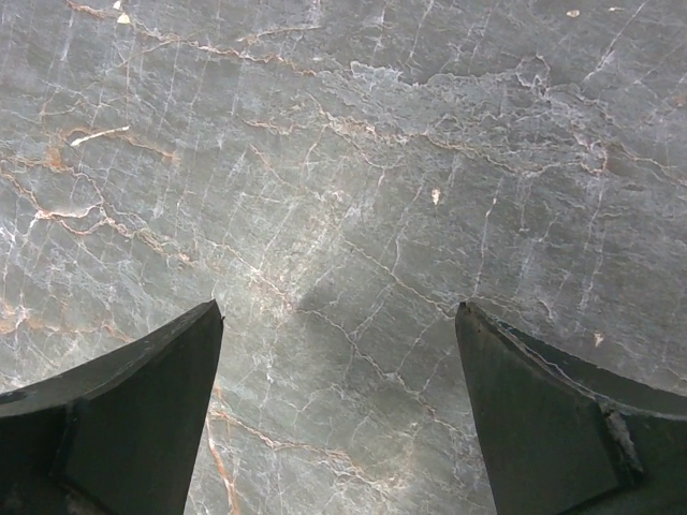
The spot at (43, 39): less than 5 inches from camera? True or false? False
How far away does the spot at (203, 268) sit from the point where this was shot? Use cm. 19.7 centimetres
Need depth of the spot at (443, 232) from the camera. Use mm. 167 millimetres
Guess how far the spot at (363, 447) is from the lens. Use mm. 177 millimetres
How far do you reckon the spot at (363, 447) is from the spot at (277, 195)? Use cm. 10.4 centimetres
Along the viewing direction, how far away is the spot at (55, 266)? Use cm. 22.0 centimetres
